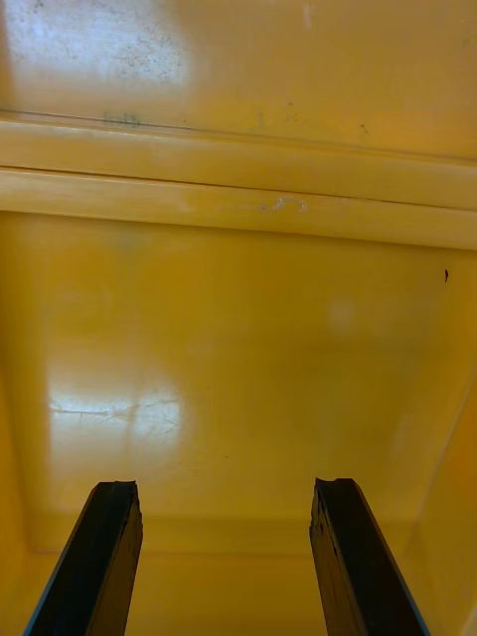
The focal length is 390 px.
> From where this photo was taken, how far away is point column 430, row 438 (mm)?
273
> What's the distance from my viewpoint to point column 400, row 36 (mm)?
181
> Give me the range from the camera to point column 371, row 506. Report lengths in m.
0.292
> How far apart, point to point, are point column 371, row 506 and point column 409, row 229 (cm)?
23.2
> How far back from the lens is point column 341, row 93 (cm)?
18.9
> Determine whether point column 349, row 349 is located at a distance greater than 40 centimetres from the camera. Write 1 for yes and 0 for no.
0
